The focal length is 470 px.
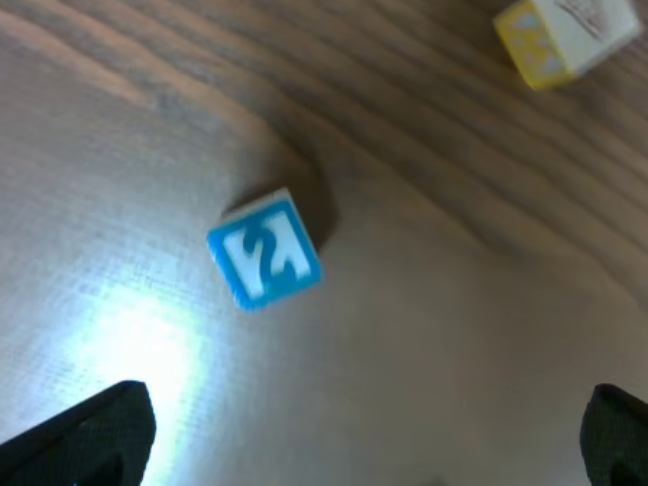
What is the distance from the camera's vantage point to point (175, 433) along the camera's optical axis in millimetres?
197

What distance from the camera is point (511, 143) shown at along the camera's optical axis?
18.6 centimetres

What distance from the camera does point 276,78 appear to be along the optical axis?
6.87 inches

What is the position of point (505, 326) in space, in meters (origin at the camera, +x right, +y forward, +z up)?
(0.080, 0.201, -0.037)

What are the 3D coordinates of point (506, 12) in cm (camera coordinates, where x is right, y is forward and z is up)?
(7.1, 17.6, 9.0)

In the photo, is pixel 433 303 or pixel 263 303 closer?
pixel 263 303

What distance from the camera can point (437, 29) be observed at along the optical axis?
175 mm

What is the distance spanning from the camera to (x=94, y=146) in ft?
0.571

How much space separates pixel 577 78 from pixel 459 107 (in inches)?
2.06

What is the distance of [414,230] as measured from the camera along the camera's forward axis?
0.190 m

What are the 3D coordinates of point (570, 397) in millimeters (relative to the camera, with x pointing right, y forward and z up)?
(116, 211, -73)

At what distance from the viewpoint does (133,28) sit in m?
0.168

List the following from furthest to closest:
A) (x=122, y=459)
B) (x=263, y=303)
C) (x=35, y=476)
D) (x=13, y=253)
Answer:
(x=13, y=253) > (x=263, y=303) > (x=122, y=459) > (x=35, y=476)

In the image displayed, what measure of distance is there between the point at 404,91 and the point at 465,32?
3.3 cm

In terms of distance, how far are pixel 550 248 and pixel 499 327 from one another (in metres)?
0.041

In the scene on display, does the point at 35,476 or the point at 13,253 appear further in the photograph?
the point at 13,253

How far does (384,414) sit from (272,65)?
0.492 ft

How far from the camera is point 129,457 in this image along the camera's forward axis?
91 mm

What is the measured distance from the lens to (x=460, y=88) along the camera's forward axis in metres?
0.180

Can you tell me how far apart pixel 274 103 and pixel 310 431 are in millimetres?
136

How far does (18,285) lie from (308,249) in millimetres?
111

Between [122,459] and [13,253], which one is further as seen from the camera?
[13,253]

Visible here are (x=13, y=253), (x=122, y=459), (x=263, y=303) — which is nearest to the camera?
(x=122, y=459)
